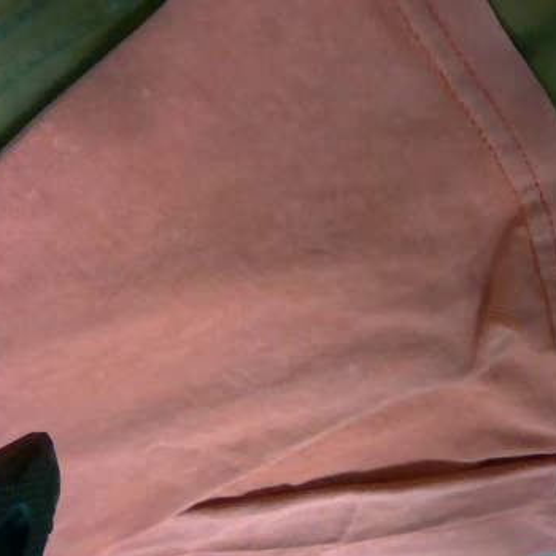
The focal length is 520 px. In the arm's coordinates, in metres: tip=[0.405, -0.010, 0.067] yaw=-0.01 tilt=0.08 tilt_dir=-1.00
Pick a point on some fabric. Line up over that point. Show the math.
Fabric: pixel (259, 283)
Spot straight below the gripper: (297, 276)
Offset right in the image ≈ -0.013 m
Offset up in the image ≈ -0.002 m
Image right, in the arm's axes = (cos(yaw), sin(yaw)) = (cos(-0.01), sin(-0.01)) = (1.000, -0.010)
Image up, in the arm's axes = (-sin(yaw), cos(yaw)) = (0.010, 1.000)
Move = offset right * image right + offset up * image up = -0.013 * (1.000, -0.010) + (-0.002) * (0.010, 1.000) = (-0.013, -0.002) m
New position = tip + move = (0.405, -0.010) + (-0.013, -0.002) = (0.392, -0.012) m
Distance to move = sqrt((-0.013)^2 + (-0.002)^2) = 0.013 m
Lined up to begin with (within 0.02 m)? 0.013 < 0.02, so yes
